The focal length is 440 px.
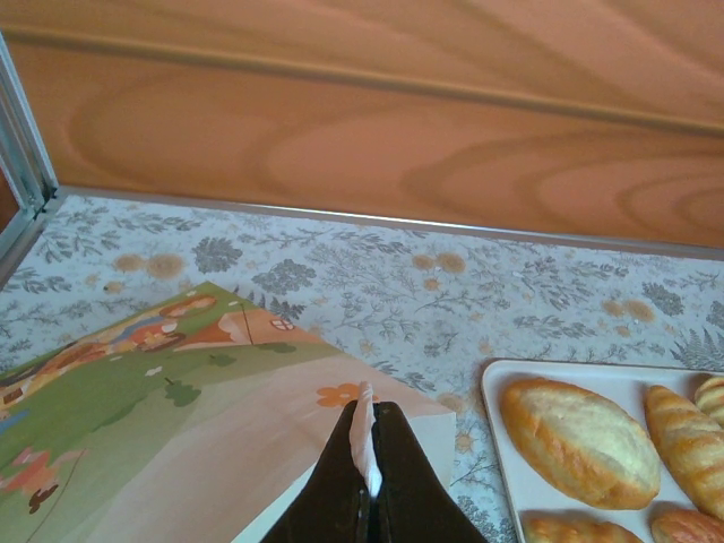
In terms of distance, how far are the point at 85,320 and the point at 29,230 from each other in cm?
17.4

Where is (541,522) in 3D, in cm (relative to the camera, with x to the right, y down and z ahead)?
(14.9, 21.0, 36.4)

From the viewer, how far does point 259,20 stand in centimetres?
47.4

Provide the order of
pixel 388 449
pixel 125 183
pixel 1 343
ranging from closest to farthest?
pixel 388 449 → pixel 1 343 → pixel 125 183

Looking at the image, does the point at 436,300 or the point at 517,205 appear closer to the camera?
the point at 436,300

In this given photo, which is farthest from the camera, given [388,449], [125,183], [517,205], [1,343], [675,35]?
[517,205]

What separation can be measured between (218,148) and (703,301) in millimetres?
704

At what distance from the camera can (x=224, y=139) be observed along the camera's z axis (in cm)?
56.8

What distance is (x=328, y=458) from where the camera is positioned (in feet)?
0.221

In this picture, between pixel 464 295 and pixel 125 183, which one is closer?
pixel 464 295

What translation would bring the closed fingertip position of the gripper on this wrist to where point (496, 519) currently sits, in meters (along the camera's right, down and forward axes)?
(0.111, 0.179, 0.276)

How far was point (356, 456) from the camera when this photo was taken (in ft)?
0.223

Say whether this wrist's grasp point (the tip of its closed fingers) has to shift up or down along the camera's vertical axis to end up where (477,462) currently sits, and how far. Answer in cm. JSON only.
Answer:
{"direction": "down", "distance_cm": 14.4}

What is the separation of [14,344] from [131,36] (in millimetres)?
340

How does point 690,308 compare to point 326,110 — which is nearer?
point 326,110

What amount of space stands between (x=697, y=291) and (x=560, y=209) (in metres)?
0.224

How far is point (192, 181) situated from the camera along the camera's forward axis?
1.992 ft

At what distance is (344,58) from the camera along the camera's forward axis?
50.9 cm

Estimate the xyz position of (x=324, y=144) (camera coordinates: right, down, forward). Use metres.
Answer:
(-0.051, -0.166, 0.582)

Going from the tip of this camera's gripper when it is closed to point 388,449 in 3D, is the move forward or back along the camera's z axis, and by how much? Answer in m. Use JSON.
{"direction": "back", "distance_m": 0.026}

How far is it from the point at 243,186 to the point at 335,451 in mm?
591

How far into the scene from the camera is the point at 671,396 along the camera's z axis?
455mm

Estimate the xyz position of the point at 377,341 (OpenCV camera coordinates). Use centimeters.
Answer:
(1.6, 7.7, 48.3)

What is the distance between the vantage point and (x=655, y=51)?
51.9 cm

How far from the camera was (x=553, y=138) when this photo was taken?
0.595 m

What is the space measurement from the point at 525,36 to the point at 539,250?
287 millimetres

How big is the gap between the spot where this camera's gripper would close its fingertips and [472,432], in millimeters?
367
